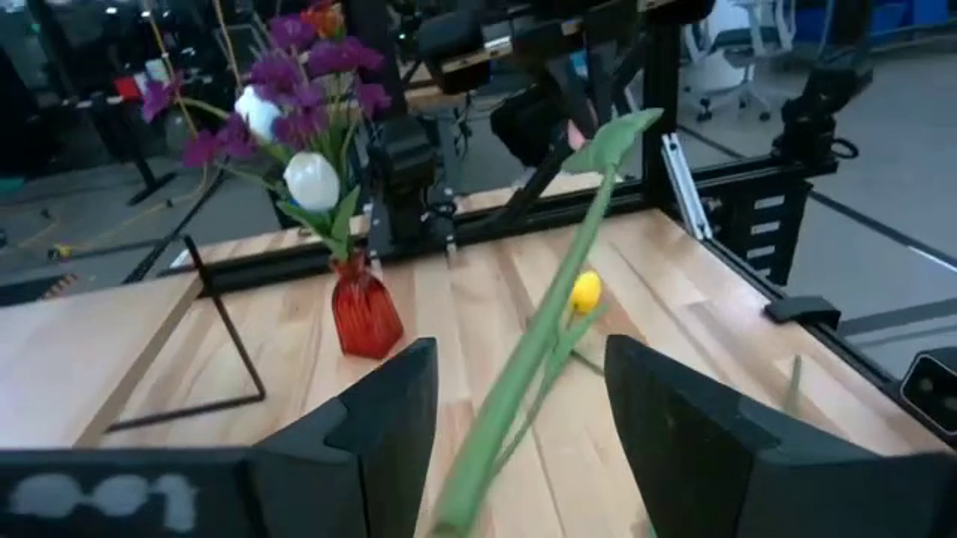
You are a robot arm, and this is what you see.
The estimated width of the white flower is 4 cm.
